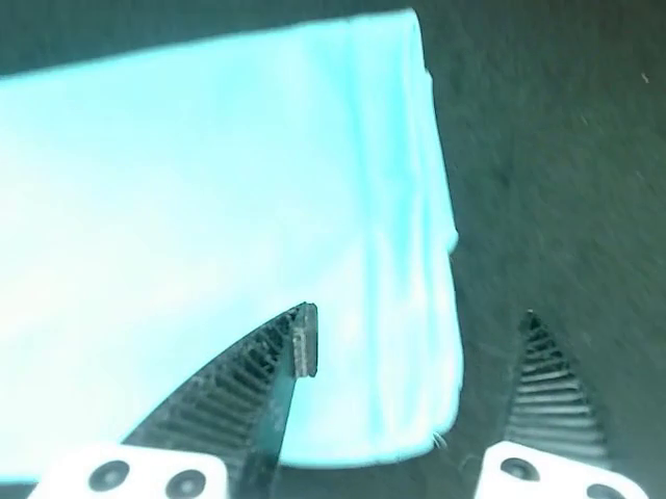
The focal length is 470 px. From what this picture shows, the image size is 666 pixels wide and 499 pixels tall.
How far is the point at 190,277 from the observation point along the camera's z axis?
0.209 m

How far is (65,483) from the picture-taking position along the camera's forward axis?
7.2cm

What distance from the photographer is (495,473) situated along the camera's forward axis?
0.075 meters

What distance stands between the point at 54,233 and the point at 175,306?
2.54 inches

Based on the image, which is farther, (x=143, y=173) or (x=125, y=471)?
(x=143, y=173)

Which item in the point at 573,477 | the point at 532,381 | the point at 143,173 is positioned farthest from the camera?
the point at 143,173

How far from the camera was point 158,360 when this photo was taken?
0.214 metres

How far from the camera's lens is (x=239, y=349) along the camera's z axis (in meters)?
0.109

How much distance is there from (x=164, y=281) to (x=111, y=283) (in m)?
0.025

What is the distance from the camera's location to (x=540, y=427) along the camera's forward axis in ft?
0.284

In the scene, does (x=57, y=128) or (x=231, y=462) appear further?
(x=57, y=128)

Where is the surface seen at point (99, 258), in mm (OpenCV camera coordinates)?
(-103, 7, 214)

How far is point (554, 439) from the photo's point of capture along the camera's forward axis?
85 millimetres

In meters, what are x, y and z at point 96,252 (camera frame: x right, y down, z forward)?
(-0.104, 0.005, 0.214)

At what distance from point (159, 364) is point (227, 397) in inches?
5.26

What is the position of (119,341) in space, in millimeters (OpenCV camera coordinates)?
(-95, 45, 216)

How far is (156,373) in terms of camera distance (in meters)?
0.214

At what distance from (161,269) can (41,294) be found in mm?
60

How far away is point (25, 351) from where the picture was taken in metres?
0.221

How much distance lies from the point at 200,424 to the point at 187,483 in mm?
15

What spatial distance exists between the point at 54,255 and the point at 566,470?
0.711 feet

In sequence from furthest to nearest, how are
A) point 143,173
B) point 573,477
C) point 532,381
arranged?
point 143,173
point 532,381
point 573,477
